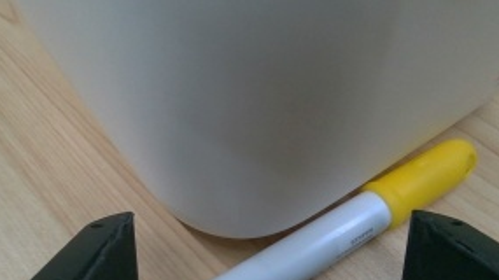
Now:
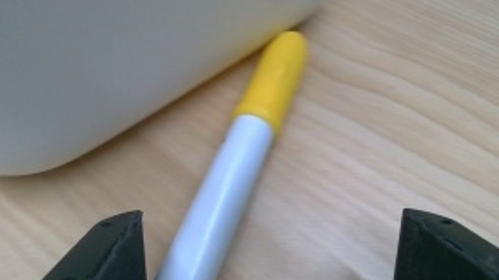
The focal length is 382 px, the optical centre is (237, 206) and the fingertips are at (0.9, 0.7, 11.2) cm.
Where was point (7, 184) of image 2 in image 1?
[213, 242]
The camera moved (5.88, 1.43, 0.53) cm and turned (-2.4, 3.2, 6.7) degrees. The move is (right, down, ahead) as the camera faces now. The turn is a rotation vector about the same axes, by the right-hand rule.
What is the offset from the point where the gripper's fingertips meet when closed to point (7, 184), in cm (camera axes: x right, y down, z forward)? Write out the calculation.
In image 1: (213, 242)
Lens distortion: small
With the camera's turn undone = (213, 242) rotated by (2.4, -3.2, -6.7) degrees = (195, 230)
Disparity in x = 195 - 7 = 188 px
Pixels from centre = 195 - 237 = -42 px
Depth = (focal length * move right - pixels from centre * move ahead) / disparity = (382 * 5.88 - (-42) * 0.53) / 188 = (2246.16 - (-22.26)) / 188 = 2268.42 / 188 = 12.1 cm
Right of the camera = (x - centre x) * depth / focal length = (7 - 237) * 12.1 / 382 = -7.3 cm
Down from the camera = (y - centre y) * depth / focal length = (184 - 206) * 12.1 / 382 = -0.7 cm
Offset = (right, down, depth) - fingertips = (-7.3, -0.7, 12.1) - (0.9, 0.7, 11.2) = (-8.2, -1.4, 0.9) cm
Between the fingers? no
